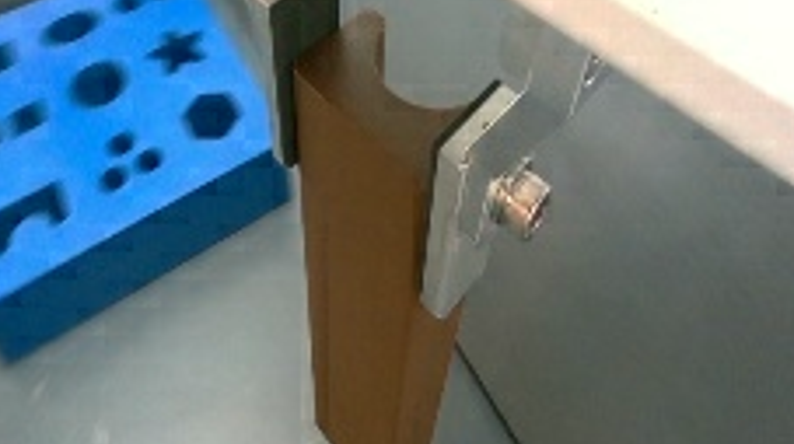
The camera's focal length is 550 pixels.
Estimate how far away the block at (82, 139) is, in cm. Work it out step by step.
Physical size: about 23.3 cm
Opposite edges: (18, 10), (152, 279)
Apparent size = sqrt((152 - 18)^2 + (279 - 10)^2) = 301 px
Depth = focal length * physical size / apparent size = 550 * 23.3 / 301 = 42.6 cm
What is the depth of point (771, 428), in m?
0.268
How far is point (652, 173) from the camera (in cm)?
30.6
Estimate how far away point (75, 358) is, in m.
0.382
